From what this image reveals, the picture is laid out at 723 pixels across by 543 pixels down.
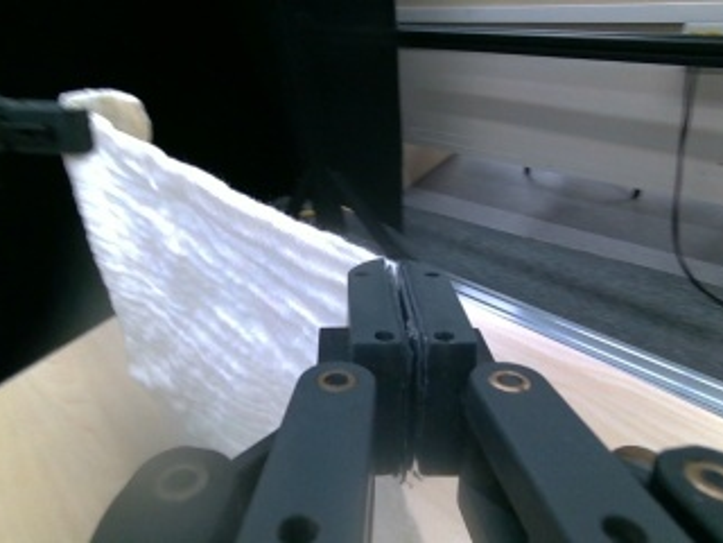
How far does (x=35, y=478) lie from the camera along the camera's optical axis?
0.434 metres

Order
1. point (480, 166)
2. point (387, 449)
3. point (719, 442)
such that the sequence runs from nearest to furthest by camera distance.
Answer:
point (387, 449) → point (719, 442) → point (480, 166)

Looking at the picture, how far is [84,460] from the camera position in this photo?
441 mm

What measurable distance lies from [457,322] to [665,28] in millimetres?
1217

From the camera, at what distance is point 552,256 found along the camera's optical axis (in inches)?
61.63

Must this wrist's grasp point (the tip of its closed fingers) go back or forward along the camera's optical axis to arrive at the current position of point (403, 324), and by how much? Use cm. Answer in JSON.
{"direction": "back", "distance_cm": 2.6}

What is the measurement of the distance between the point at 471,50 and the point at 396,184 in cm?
50.3

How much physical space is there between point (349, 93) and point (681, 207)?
3.766ft

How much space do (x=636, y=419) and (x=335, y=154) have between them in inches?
51.59

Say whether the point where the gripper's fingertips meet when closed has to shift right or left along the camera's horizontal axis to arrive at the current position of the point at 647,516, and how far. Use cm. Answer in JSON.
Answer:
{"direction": "right", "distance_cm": 2.2}

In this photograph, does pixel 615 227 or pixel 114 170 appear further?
pixel 615 227

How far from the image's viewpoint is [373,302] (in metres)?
0.092

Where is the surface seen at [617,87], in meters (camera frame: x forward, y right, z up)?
(1.244, 0.645, 0.463)

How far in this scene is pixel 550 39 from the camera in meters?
0.913

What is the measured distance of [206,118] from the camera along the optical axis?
1280mm

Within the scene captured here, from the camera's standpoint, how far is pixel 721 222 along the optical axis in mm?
1530

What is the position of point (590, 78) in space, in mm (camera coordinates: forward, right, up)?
(1278, 593, 500)

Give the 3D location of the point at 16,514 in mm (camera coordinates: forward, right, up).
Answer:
(408, -295, -208)

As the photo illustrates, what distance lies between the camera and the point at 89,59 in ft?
3.280

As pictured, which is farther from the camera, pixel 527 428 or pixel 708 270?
pixel 708 270

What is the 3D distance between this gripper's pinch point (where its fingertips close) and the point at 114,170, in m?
0.185

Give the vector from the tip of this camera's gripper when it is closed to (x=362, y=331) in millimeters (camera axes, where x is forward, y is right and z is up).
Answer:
(-30, -6, -2)

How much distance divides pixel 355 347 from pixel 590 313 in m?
1.419

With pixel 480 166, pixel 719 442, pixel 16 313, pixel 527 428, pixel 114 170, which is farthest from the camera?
pixel 480 166

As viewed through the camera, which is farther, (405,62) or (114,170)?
(405,62)

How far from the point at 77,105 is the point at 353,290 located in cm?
22.5

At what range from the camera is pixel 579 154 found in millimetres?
1422
